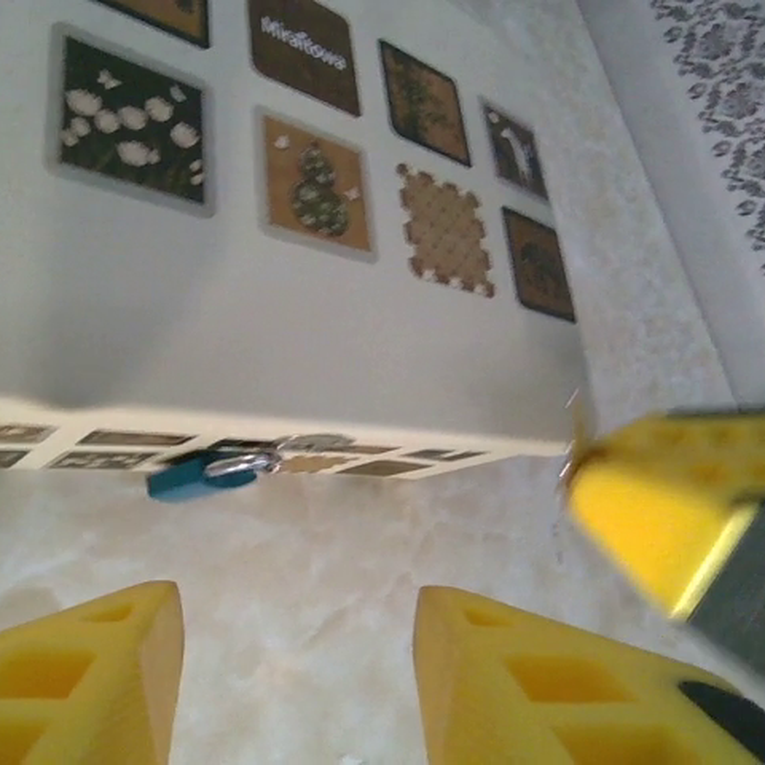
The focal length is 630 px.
* **gripper tip distance to the small blue padlock at x=193, y=475:** 8.7 centimetres
* **the cream box at x=34, y=303 alignment move from the gripper's centerline:** 4.9 centimetres to the left, 3.5 centimetres up
* **viewer distance to the cream box at x=34, y=303:** 11.5 centimetres
